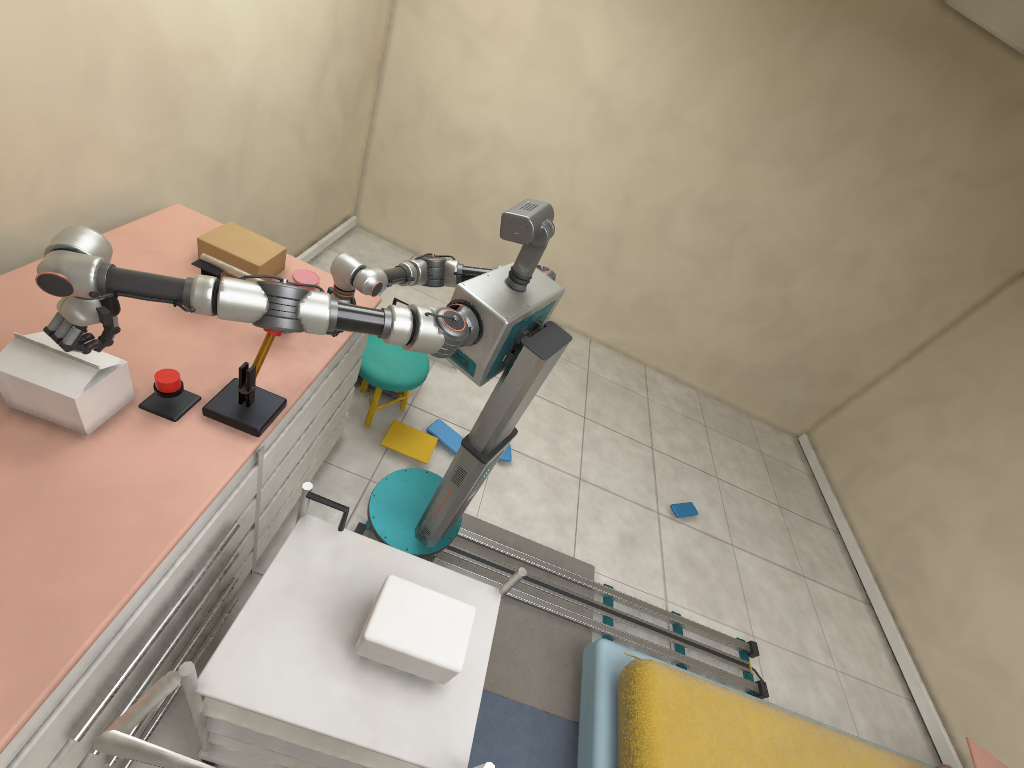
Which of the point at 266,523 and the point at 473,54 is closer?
the point at 266,523

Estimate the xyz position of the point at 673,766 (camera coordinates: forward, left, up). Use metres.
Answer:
(1.504, -0.547, -1.295)

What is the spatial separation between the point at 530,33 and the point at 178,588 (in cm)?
343.8

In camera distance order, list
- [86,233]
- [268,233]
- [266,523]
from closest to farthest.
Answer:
[86,233]
[266,523]
[268,233]

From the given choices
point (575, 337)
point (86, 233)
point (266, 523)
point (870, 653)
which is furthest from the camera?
point (575, 337)

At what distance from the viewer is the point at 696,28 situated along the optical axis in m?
2.726

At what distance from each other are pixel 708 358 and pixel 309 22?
3767 millimetres

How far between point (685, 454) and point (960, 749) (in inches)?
84.77

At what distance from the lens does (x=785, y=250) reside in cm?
343.0

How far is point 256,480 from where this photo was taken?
1341mm

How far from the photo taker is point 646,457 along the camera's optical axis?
335.9 centimetres

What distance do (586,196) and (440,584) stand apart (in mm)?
3105

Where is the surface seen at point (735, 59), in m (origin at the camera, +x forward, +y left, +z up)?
(2.783, -1.401, 2.033)

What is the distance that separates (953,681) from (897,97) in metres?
3.559

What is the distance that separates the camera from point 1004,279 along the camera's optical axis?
3287 mm

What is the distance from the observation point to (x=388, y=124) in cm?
337.1

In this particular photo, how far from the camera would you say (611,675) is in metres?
1.865

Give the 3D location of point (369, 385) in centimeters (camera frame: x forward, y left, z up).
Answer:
(275.5, 88.4, -0.9)

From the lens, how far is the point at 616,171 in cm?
329.6

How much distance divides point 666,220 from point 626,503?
2.167m

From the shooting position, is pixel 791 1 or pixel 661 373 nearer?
pixel 791 1

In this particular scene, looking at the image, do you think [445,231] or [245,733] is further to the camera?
[445,231]

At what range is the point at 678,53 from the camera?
2.814 meters
